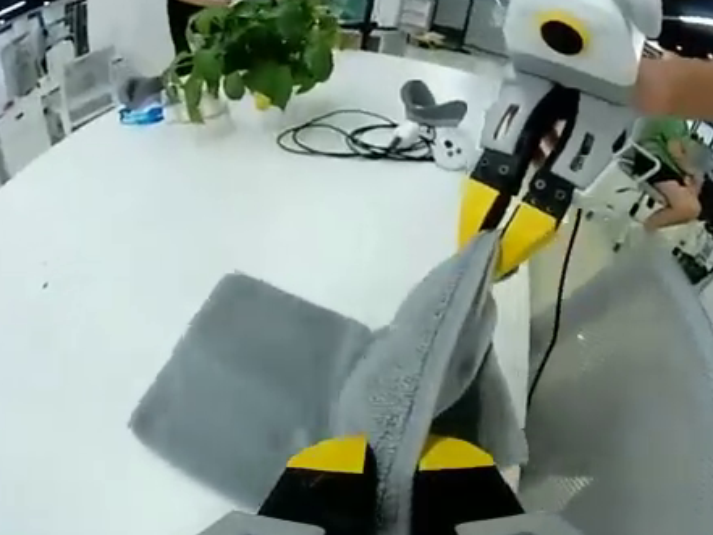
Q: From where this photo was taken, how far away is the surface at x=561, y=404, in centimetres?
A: 26.2
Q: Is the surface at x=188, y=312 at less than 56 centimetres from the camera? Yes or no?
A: Yes
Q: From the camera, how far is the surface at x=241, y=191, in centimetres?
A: 49.2
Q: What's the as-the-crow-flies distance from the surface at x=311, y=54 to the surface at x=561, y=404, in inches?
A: 26.2
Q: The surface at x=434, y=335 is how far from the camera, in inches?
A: 4.5
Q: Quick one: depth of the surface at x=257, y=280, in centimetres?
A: 37.0
